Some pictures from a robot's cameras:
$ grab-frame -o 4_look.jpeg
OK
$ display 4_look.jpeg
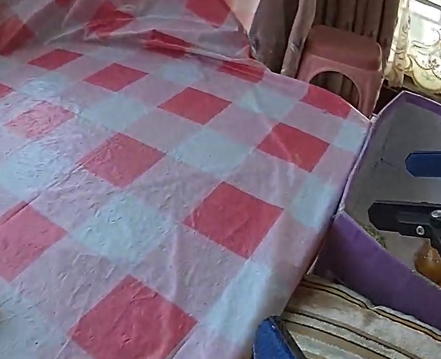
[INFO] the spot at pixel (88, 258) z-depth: 24.9 cm
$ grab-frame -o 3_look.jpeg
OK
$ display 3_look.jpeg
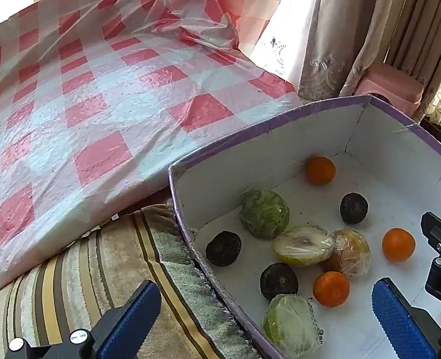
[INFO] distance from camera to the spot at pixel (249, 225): 29.4 cm
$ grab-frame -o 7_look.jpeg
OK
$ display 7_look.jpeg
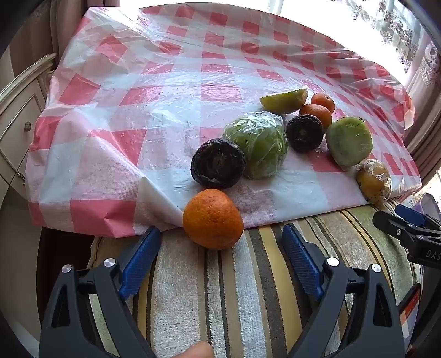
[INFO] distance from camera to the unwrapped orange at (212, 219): 8.7 cm
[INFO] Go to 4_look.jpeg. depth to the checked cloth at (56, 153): 33.0 cm
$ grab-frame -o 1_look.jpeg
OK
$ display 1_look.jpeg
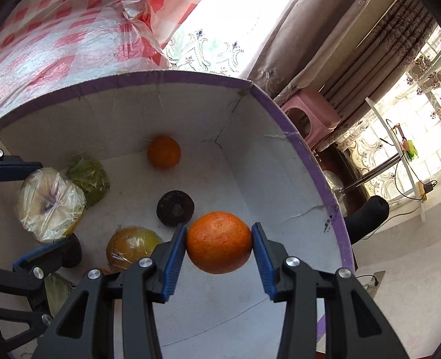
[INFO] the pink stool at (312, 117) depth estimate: 81.7 cm
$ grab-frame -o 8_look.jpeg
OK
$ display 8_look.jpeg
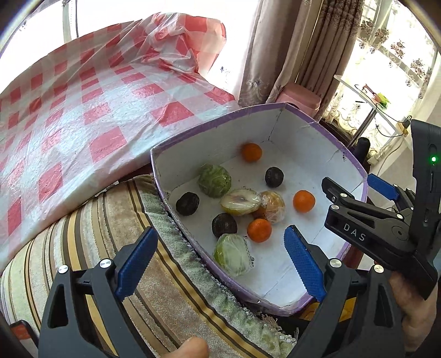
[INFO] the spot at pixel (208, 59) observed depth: 36.6 cm
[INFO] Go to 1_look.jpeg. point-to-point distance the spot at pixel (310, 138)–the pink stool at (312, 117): 12.4 cm
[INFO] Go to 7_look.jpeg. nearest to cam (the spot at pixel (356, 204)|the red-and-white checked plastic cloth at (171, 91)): The spot at pixel (356, 204)
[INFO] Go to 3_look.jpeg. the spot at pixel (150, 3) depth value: 45.5 cm
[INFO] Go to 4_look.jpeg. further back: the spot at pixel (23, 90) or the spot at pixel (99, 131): The spot at pixel (23, 90)
